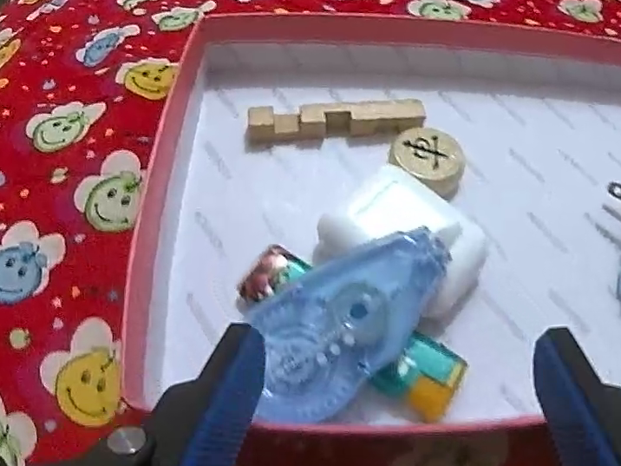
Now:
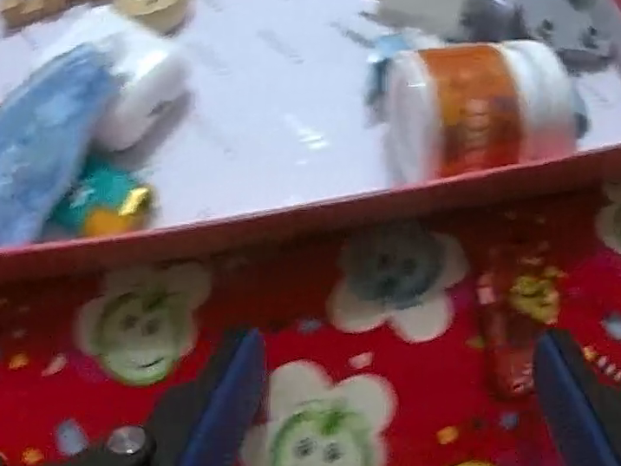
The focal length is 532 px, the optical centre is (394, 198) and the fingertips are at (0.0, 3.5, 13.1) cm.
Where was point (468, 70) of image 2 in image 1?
out of view
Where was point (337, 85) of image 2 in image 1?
[595, 277]
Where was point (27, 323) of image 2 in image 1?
out of view
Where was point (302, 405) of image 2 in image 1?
out of view
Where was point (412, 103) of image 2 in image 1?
out of view
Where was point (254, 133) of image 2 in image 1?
[535, 314]
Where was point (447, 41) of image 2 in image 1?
out of view
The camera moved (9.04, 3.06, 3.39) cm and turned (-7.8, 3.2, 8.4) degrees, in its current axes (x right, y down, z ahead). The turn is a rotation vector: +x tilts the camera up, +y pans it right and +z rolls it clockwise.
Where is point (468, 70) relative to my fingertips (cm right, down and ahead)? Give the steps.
In image 1: out of view, so can't triangulate
Estimated depth ≈ 13.1 cm
Right of the camera = (x − centre x) × depth / focal length = (468 − 394) × 13.1 / 532 = 1.8 cm
Down from the camera = (y − centre y) × depth / focal length = (70 − 198) × 13.1 / 532 = -3.2 cm
From the fingertips = (right, down, depth) − fingertips = (1.8, -3.2, 13.1) − (0.0, 3.5, 13.1) = (1.8, -6.7, 0.0) cm
If I closed now, would that point be between the fingertips? no
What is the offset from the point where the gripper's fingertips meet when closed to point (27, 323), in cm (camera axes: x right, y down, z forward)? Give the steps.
In image 1: out of view, so can't triangulate
Estimated depth ≈ 12.6 cm
Right of the camera ≈ -10.8 cm
Down from the camera ≈ 3.7 cm
From the fingertips = (right, down, depth) − fingertips = (-10.8, 3.7, 12.6) − (0.0, 3.5, 13.1) = (-10.8, 0.2, -0.5) cm
If I closed now, would that point be between the fingertips? no
